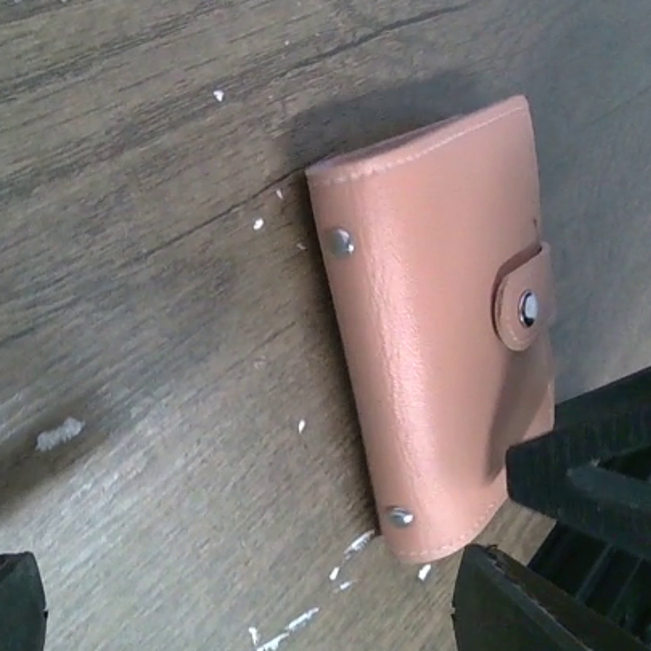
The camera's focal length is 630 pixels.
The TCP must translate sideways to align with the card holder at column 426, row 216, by 1.6 inches to the right.
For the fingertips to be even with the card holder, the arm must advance 2.8 inches.
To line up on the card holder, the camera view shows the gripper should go up.
